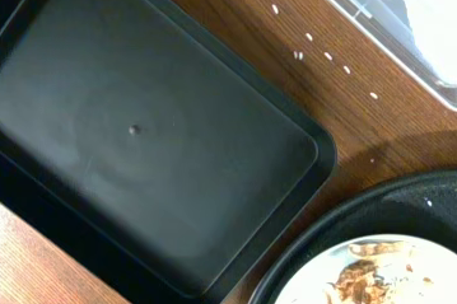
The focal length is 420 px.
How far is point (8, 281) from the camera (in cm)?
34.4
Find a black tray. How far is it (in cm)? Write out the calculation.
Pixel: (73, 93)
Edge pixels: (34, 226), (191, 21)
Size in pixels = √((191 − 34)² + (226 − 21)²) = 258 px
Physical size ≈ 19.3 cm
Depth = focal length × physical size / size in pixels = 420 × 19.3 / 258 = 31.4 cm
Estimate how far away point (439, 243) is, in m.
0.333
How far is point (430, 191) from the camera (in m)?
0.327
